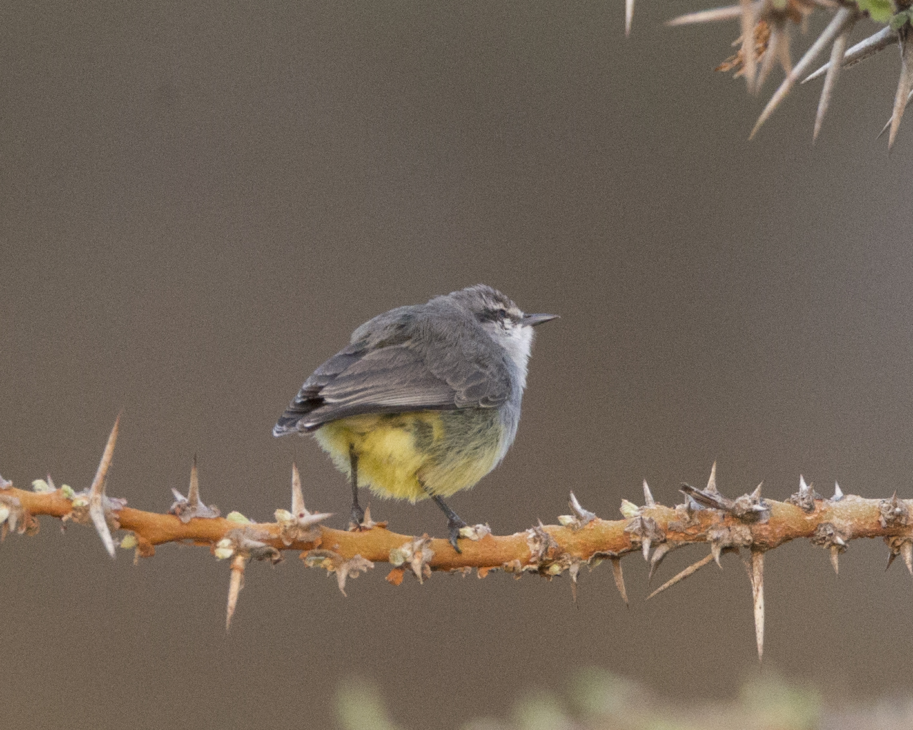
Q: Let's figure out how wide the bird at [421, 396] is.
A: 0.042 m
